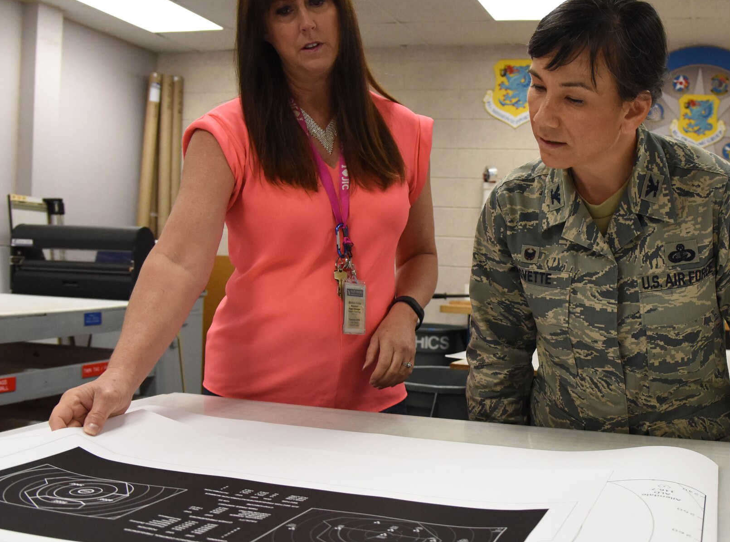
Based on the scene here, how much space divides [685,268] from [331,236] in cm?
52

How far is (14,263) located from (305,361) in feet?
10.7

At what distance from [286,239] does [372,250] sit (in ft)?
0.47

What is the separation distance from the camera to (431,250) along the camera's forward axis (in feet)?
4.58

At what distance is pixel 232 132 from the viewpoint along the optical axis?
1.14m

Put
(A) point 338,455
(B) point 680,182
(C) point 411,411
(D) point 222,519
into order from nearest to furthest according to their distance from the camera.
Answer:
(D) point 222,519 < (A) point 338,455 < (B) point 680,182 < (C) point 411,411

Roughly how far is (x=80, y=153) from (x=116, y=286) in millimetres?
2782

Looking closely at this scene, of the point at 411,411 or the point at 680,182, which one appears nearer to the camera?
the point at 680,182

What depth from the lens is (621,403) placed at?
44.0 inches

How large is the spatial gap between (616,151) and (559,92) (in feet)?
0.46

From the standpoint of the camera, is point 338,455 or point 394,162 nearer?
point 338,455

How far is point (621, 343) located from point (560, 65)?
42 centimetres

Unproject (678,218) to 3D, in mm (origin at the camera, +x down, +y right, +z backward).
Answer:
(-76, 449, -1049)

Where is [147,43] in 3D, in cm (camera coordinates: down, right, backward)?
(-194, -185, -632)

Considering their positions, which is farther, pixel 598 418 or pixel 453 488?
pixel 598 418

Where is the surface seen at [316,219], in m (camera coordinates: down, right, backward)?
(-0.08, -0.07, -1.14)

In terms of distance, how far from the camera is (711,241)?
1.03 metres

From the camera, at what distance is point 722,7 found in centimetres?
450

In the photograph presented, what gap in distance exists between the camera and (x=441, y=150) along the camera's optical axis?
597 cm

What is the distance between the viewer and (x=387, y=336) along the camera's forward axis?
1154mm

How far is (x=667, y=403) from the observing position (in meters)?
1.11

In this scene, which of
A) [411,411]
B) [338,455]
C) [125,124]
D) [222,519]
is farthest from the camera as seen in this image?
[125,124]

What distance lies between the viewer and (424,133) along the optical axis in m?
1.34
